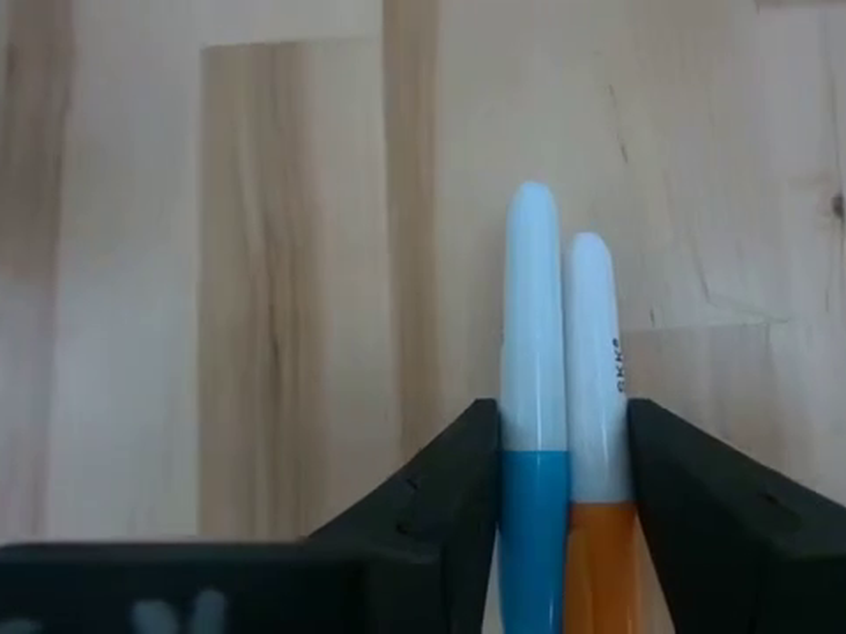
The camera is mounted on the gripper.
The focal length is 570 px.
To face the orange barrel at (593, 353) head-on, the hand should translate 0.005m to the right and 0.014m up.
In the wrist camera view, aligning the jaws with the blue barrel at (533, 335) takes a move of 0.006m to the left and 0.018m up.
